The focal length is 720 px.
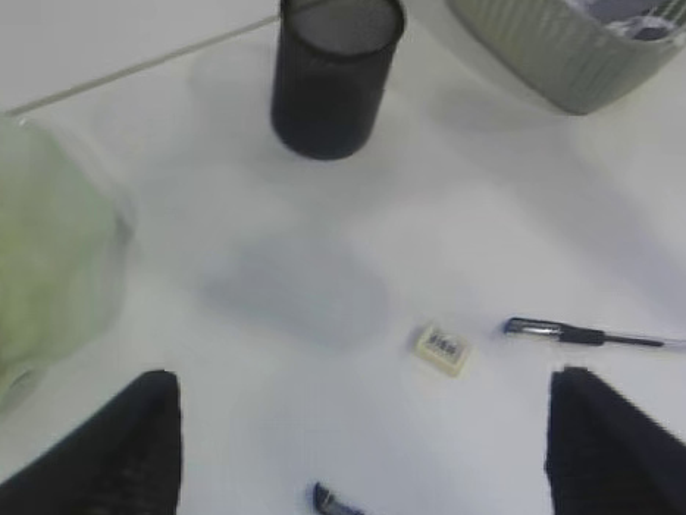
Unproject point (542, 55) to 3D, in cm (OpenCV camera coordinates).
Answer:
(15.8, -16.0, 56.6)

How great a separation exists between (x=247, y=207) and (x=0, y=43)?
0.23 metres

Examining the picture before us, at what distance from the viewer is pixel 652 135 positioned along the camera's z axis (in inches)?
23.51

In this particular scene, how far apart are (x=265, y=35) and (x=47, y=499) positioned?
54.5cm

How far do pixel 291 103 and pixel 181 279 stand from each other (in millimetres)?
143

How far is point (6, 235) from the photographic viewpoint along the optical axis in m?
0.45

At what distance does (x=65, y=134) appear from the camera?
503 mm

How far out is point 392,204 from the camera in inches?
20.38

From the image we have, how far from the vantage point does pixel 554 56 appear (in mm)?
557

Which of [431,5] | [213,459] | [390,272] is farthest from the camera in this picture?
[431,5]

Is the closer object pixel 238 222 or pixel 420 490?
pixel 420 490

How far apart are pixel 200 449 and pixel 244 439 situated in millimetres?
25

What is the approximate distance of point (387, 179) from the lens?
0.53m

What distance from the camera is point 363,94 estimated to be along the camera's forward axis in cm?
48.5

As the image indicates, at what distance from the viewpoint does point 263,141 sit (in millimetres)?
528

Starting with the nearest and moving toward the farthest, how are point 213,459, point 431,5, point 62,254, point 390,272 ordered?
1. point 213,459
2. point 62,254
3. point 390,272
4. point 431,5

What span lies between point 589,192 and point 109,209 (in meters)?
0.35

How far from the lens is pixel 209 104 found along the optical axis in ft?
1.76

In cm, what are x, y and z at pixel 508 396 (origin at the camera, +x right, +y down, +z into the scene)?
(10.4, 8.7, 45.4)

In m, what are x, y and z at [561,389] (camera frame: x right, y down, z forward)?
(0.034, 0.020, 0.112)

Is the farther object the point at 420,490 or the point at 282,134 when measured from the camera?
the point at 282,134

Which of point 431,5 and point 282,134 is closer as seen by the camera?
point 282,134

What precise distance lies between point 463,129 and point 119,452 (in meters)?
0.51
